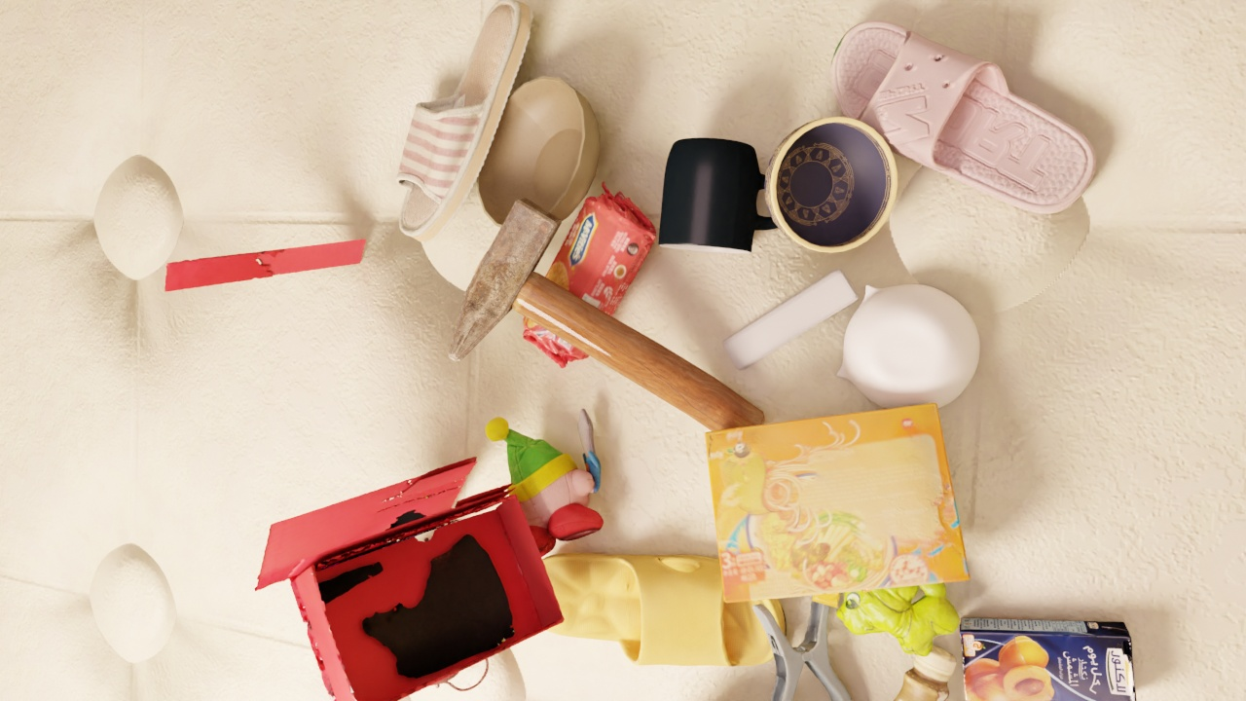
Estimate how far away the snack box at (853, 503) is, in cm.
76.1
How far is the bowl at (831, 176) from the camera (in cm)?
77.8
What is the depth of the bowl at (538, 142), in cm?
87.4
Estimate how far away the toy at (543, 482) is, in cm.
88.2
